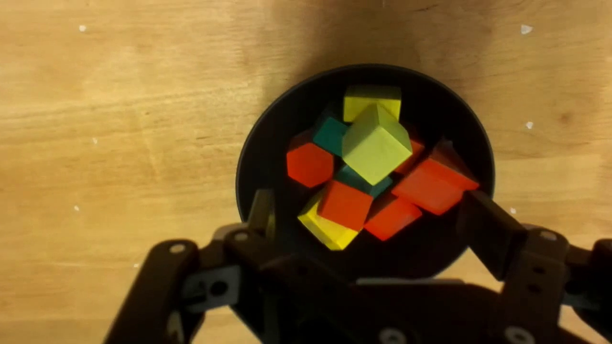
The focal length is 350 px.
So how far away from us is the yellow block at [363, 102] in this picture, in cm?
23.2cm.
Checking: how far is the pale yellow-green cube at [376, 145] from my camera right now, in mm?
213mm.
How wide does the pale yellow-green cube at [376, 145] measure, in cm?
4.3cm.
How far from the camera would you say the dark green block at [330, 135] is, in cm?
24.6cm.
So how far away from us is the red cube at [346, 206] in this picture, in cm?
25.5cm.
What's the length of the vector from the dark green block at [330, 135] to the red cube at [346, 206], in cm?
5.2cm.
